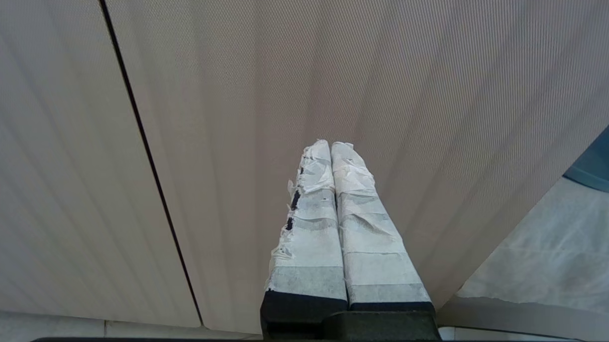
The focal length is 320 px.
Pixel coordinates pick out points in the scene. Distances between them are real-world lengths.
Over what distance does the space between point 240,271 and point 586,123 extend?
435 mm

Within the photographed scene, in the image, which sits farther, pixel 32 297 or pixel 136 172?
pixel 32 297

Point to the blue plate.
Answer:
[600,164]

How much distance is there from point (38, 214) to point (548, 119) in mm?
577

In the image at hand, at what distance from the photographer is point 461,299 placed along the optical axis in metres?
0.51

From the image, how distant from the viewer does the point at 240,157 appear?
0.32 metres

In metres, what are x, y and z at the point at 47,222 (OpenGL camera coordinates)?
(-0.339, -0.068, -0.427)

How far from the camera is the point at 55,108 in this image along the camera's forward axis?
0.29m

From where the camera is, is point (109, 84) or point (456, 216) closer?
point (109, 84)

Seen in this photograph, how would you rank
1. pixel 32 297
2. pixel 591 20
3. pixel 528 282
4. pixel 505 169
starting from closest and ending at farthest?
pixel 591 20, pixel 505 169, pixel 528 282, pixel 32 297

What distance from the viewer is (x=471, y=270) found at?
440mm

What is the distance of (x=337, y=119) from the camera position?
0.28 meters

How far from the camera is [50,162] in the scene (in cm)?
34.5

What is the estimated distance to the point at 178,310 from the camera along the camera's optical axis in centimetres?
61.6

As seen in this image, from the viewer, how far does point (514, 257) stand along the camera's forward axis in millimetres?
426

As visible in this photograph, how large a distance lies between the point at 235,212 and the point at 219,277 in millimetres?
174

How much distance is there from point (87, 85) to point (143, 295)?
43.4cm

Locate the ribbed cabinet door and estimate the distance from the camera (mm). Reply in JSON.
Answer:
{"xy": [282, 88], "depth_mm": 267}

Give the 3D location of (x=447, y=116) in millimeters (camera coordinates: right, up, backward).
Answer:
(123, 47, -278)
